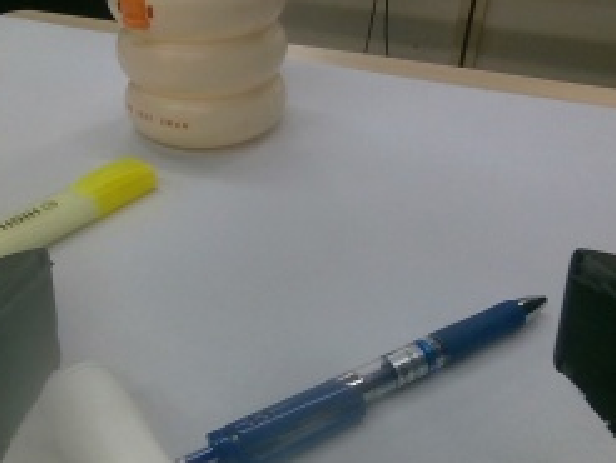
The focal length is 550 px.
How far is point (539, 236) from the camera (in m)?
0.251
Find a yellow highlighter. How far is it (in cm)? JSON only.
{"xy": [33, 223], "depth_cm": 24.7}
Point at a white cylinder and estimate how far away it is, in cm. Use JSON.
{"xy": [118, 454], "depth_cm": 15.1}
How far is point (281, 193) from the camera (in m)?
0.285
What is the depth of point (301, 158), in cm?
31.6
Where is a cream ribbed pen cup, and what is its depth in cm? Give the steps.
Position in the image: (199, 46)
Opposite edges: (118, 48), (286, 48)
Apparent span = 286 − 118 = 168 px
True span ≈ 9.6 cm
Depth = focal length × true span ÷ apparent span = 550 × 9.6 ÷ 168 = 31.4 cm
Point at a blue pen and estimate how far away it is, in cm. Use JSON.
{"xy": [361, 389], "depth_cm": 17.5}
